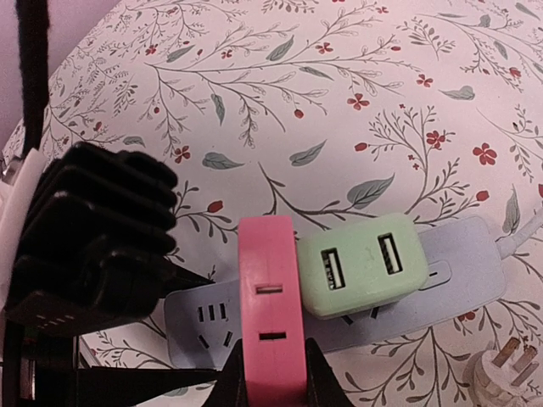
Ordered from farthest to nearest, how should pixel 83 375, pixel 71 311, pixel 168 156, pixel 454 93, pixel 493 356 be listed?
1. pixel 168 156
2. pixel 454 93
3. pixel 493 356
4. pixel 83 375
5. pixel 71 311

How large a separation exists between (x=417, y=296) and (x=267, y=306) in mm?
73

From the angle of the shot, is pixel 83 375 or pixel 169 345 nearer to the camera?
pixel 83 375

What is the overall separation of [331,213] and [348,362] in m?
0.085

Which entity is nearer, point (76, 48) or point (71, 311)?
point (71, 311)

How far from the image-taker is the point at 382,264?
8.4 cm

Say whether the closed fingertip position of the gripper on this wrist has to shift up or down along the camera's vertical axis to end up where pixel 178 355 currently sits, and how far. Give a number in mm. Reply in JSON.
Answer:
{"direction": "down", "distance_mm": 28}

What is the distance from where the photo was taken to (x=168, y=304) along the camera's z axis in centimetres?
14.3

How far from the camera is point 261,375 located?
0.217 feet

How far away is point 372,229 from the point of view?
89 mm

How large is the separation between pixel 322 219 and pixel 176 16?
0.995 ft

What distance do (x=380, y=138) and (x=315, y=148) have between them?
0.043m

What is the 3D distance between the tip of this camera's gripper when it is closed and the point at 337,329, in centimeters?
3.5

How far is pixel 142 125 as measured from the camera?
23.3cm

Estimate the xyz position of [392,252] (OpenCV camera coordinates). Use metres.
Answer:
(0.038, 0.016, 0.085)

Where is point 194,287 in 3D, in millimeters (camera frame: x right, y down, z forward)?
(-42, 45, 147)

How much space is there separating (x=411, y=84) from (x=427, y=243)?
12.5 cm

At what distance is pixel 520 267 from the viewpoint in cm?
12.3

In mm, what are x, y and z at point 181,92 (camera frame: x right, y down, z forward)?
(-79, -96, 232)

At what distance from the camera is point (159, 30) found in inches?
11.26

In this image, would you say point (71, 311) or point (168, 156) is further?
point (168, 156)

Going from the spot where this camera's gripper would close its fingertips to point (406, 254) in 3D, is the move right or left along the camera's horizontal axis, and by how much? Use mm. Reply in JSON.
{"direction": "right", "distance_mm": 41}

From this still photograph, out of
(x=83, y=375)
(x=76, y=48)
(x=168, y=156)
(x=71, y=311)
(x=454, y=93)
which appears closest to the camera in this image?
(x=71, y=311)

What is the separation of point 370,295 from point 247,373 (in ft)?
0.138

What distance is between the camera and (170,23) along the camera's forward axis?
285mm

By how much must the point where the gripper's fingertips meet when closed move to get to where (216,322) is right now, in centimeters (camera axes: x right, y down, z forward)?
(-2.9, 0.7, 3.9)

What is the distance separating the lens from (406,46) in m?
0.190
